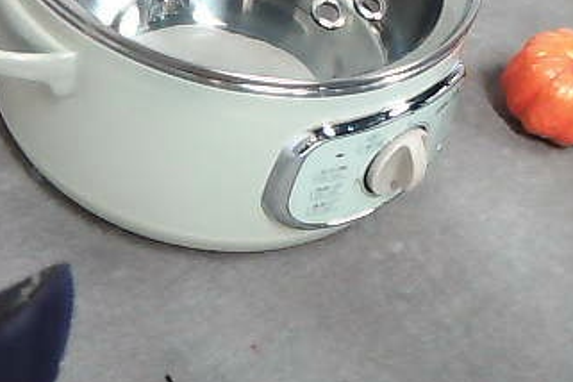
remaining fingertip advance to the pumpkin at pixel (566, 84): 0.38 m
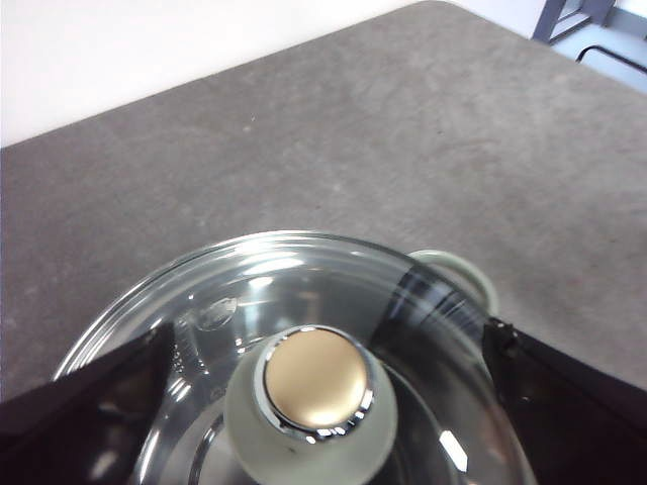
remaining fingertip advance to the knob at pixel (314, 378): 0.03 m
